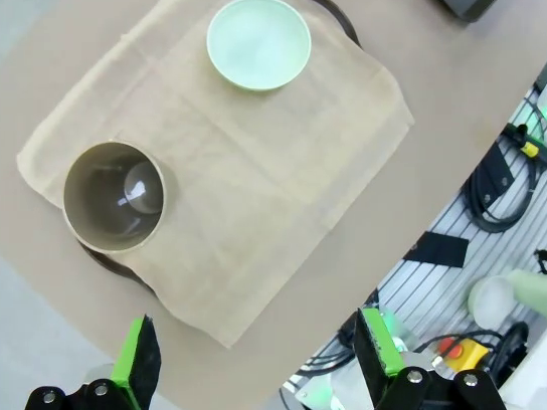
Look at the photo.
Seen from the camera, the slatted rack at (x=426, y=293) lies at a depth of 652 mm.
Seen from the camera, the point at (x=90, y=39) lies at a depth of 393 mm.
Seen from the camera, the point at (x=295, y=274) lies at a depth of 460 mm.
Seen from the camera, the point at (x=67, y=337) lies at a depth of 415 mm.
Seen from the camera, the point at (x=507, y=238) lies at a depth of 680 mm.
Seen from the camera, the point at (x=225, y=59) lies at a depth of 382 mm.
